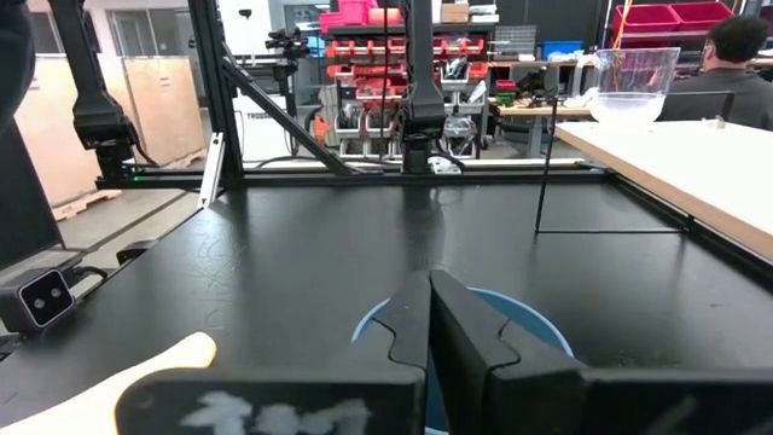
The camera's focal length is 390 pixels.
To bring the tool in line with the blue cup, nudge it right.
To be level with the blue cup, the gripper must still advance 0.053 metres.
